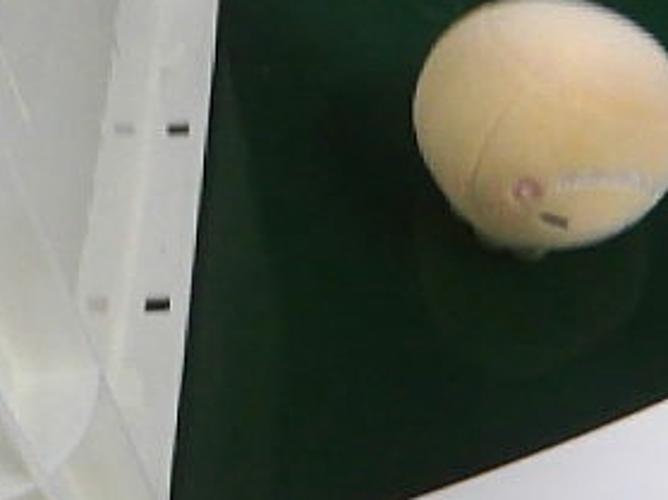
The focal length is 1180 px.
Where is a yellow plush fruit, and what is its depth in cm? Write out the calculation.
Pixel: (549, 106)
Endpoints: (495, 3), (612, 236)
Size in pixels = √((612 - 495)² + (236 - 3)²) = 261 px
True size ≈ 7.8 cm
Distance from the camera = focal length · true size / size in pixels = 1180 · 7.8 / 261 = 35.3 cm
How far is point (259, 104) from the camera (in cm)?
43.3
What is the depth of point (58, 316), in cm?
23.9
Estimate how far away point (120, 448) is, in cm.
28.0
